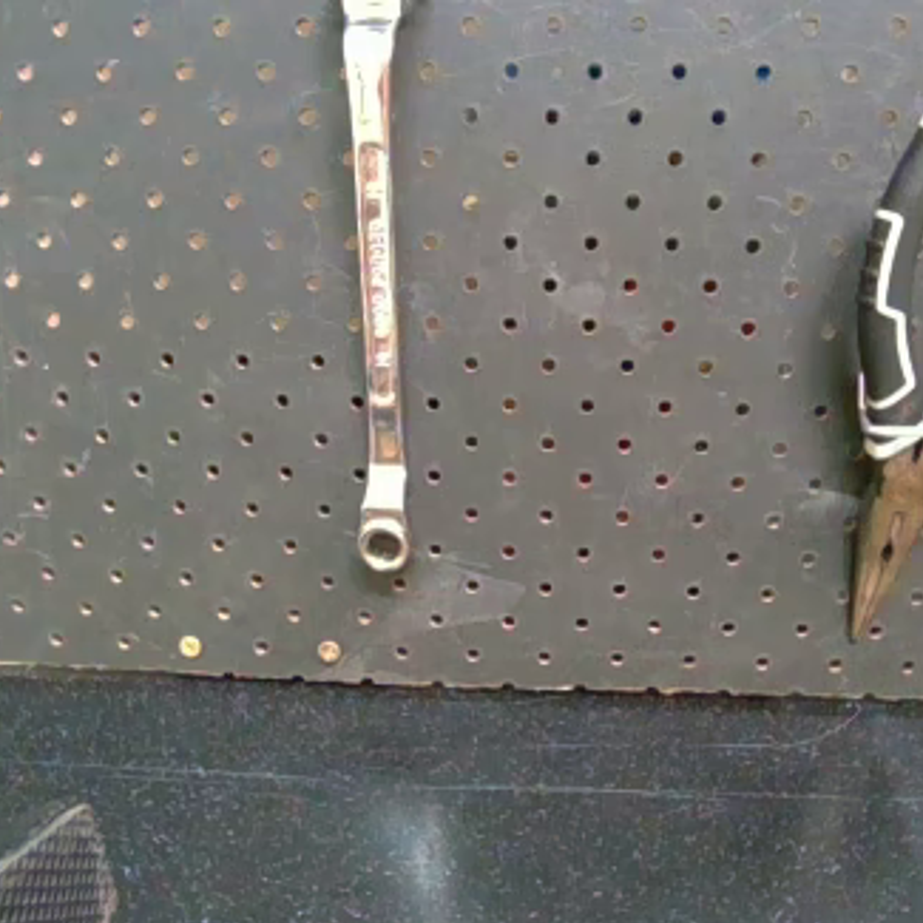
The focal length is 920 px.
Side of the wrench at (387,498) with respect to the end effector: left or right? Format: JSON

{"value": "left"}

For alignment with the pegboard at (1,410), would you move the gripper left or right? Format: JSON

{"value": "left"}

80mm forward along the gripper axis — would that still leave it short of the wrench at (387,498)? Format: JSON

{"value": true}

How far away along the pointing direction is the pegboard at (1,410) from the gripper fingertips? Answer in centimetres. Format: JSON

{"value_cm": 22.0}

